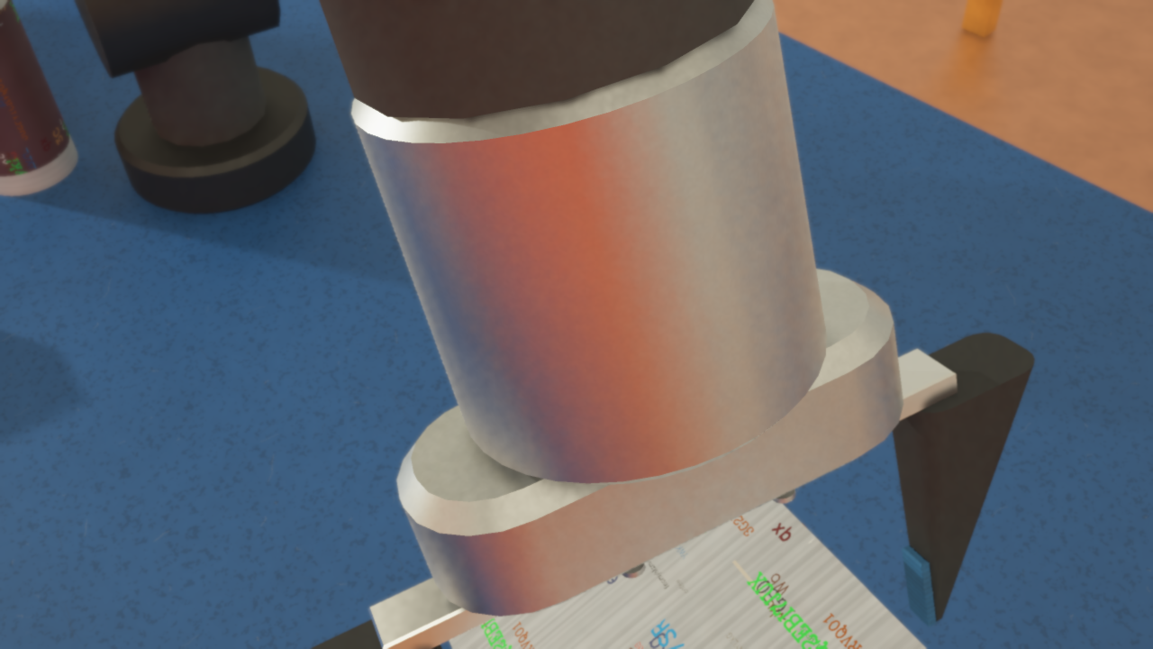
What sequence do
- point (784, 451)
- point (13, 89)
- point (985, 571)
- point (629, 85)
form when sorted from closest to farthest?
1. point (629, 85)
2. point (784, 451)
3. point (985, 571)
4. point (13, 89)

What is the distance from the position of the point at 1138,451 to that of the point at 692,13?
0.46 m

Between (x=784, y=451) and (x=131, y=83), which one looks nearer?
(x=784, y=451)

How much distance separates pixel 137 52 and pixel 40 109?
11.6 cm

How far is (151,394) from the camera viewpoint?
1.914ft

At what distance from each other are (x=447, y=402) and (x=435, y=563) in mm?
362

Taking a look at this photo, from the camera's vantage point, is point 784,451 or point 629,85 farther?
point 784,451

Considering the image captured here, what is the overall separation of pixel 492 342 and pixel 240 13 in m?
0.50

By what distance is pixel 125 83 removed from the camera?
790mm

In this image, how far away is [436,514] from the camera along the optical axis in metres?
0.20

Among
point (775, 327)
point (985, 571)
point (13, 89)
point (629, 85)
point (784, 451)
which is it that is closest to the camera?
point (629, 85)

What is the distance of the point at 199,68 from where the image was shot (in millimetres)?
641

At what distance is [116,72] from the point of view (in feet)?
2.03

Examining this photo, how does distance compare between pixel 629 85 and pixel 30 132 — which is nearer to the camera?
pixel 629 85

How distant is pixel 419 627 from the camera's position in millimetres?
220

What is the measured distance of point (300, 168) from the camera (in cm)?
70.1

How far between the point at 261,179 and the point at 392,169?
530 mm

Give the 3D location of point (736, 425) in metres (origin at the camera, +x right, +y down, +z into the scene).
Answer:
(0.027, 0.017, 0.190)

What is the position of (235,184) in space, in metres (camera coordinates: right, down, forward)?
(-0.201, -0.083, 0.671)

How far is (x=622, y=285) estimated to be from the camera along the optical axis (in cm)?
17.2

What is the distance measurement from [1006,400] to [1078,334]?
1.227ft

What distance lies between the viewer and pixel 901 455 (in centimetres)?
26.3

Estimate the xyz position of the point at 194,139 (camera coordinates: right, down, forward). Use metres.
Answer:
(-0.226, -0.109, 0.672)
